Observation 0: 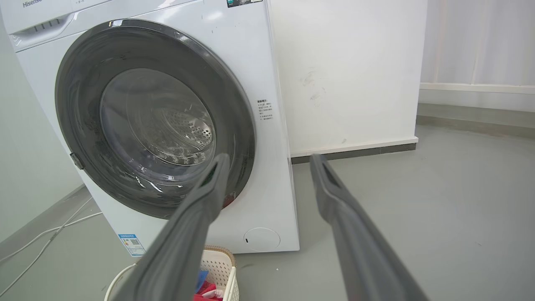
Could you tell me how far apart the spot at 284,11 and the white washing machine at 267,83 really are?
63.3 centimeters

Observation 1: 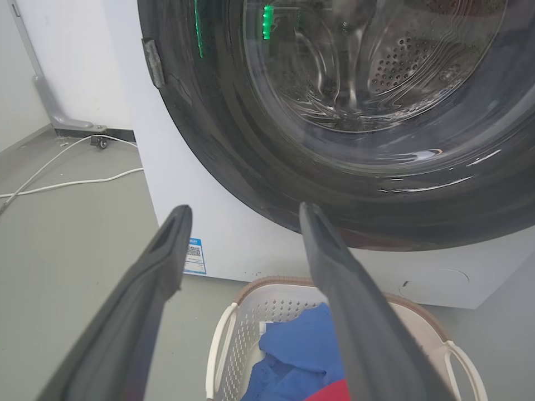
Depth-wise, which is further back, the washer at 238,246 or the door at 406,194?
the washer

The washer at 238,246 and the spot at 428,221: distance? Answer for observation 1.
29.1 centimeters

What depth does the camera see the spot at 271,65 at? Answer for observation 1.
31.5 centimeters

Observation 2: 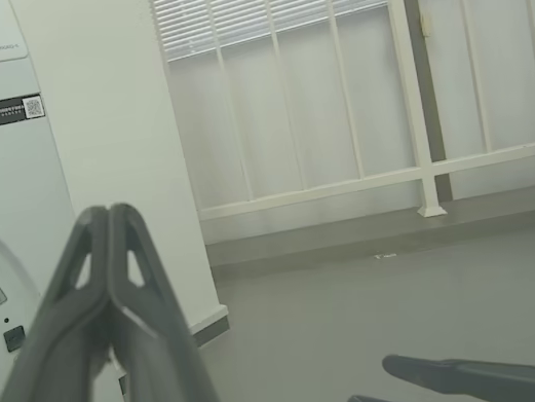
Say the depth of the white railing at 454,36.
193.3 centimeters

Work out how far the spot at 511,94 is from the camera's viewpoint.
198.6 centimeters

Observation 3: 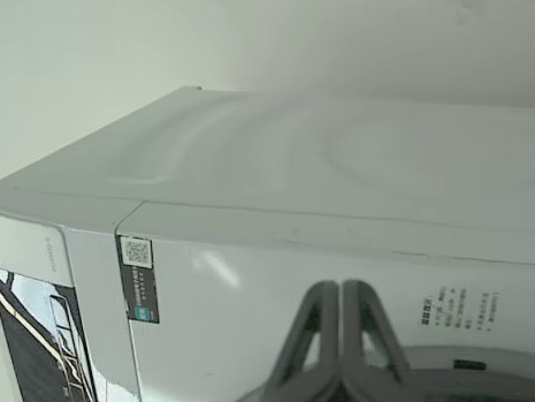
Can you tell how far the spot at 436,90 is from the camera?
87.6 centimeters

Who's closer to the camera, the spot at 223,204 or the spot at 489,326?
the spot at 489,326

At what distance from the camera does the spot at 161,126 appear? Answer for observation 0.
54.5 centimeters

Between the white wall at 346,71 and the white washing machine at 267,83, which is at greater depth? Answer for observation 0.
the white wall

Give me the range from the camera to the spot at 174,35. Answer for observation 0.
37.5 centimeters

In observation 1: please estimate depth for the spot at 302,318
42.5 centimeters

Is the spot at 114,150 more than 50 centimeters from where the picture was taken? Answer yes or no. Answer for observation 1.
yes

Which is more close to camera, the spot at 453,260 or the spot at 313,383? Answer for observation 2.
the spot at 313,383

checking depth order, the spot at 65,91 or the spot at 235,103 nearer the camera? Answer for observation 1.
the spot at 235,103

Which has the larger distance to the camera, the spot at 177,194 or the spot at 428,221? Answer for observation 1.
the spot at 177,194

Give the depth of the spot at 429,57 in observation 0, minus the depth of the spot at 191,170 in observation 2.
-78.8 centimeters

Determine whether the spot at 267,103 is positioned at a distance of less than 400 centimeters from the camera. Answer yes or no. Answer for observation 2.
yes

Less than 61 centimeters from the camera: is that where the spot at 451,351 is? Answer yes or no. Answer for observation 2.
no

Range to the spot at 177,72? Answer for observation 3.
95.3 centimeters

